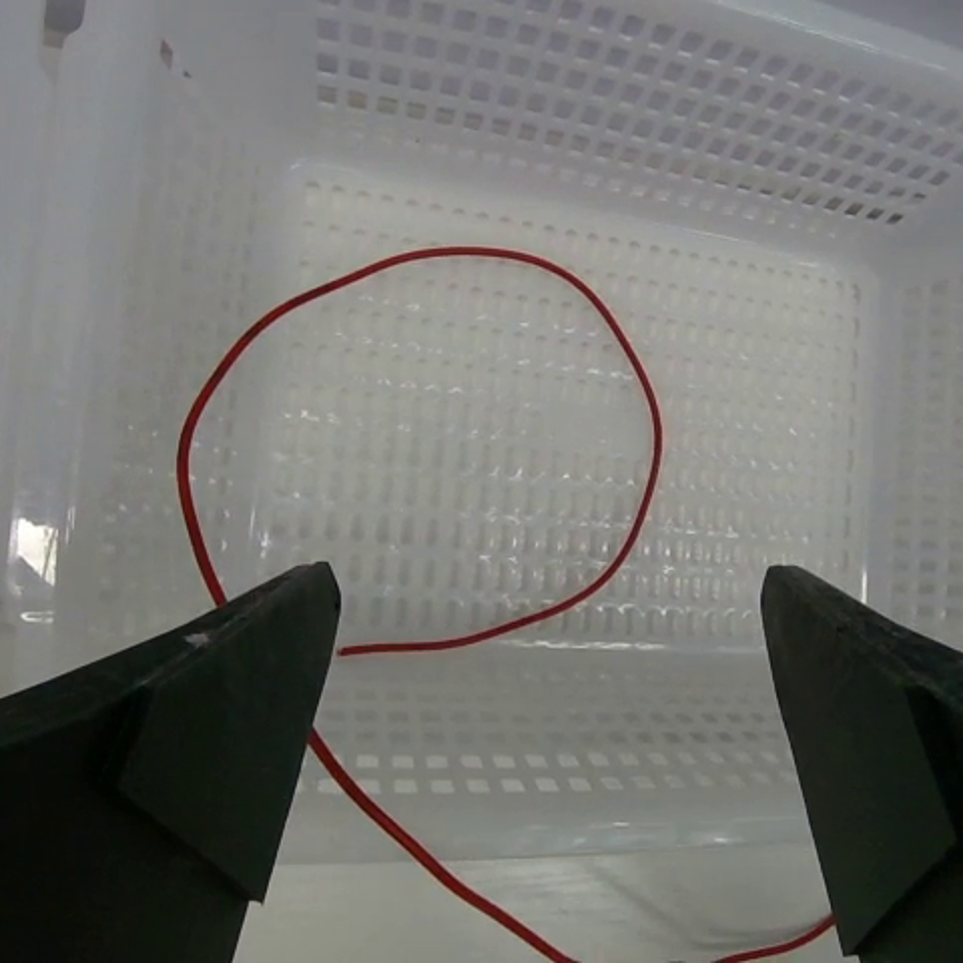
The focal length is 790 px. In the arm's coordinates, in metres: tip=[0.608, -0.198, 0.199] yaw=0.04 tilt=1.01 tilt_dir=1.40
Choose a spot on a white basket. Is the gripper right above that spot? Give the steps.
White basket: pixel (851, 231)
Going straight down, the gripper lands at: (433, 572)
Gap right in the image: about 0.175 m
Gap up in the image: about 0.146 m
Image right, in the arm's axes = (cos(yaw), sin(yaw)) = (cos(0.04), sin(0.04)) = (0.999, 0.040)
Image up, in the arm's axes = (-sin(yaw), cos(yaw)) = (-0.040, 0.999)
Move = gap right * image right + gap up * image up = 0.175 * (0.999, 0.040) + 0.146 * (-0.040, 0.999) = (0.169, 0.153) m
Goal = tip + move = (0.608, -0.198) + (0.169, 0.153) = (0.777, -0.045) m
Distance to move = sqrt(0.169^2 + 0.153^2) = 0.228 m
Lined up (within 0.02 m)? 0.228 >= 0.02, so no
